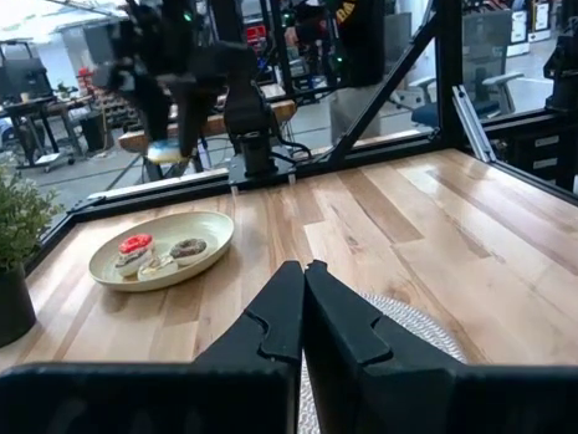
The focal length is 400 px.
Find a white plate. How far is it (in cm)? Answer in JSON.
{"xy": [208, 226], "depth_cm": 62.5}
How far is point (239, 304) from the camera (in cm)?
43.1
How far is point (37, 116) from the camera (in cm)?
388.4
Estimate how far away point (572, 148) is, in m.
0.824
